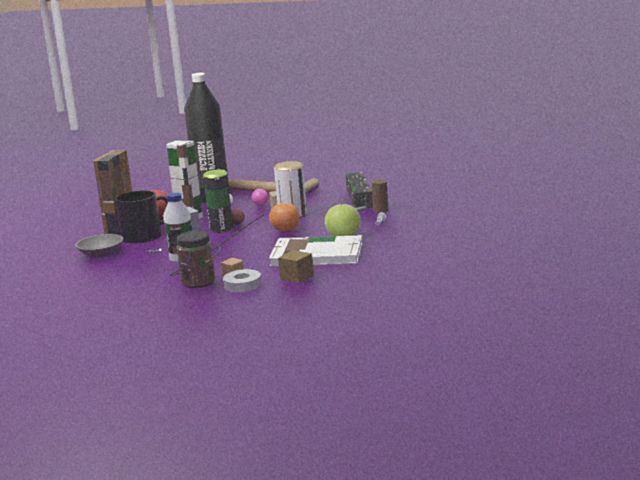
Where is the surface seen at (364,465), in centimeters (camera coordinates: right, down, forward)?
(5.8, 29.3, 137.4)

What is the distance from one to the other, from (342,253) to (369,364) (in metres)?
0.49

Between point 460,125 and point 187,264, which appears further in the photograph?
point 460,125

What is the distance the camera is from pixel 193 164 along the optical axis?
8.007 feet

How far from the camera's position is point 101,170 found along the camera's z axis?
2362 millimetres

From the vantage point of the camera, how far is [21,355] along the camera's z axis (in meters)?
1.80

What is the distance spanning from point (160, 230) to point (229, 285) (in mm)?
427

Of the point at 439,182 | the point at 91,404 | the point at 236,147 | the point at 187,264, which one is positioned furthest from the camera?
the point at 236,147

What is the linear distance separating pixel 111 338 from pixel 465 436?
2.315 feet

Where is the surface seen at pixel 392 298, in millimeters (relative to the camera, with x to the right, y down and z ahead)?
(131, 106, 1913)

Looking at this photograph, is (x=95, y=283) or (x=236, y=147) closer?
(x=95, y=283)

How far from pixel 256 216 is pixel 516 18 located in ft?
10.74

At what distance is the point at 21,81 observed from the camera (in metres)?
4.70

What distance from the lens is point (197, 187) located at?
2462 millimetres

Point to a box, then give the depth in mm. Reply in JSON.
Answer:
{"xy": [185, 173], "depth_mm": 2423}

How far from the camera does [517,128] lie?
3.08 meters

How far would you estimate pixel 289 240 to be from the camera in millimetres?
2220

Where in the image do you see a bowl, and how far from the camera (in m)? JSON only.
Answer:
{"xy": [99, 245], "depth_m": 2.325}

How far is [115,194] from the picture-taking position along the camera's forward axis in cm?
238.8
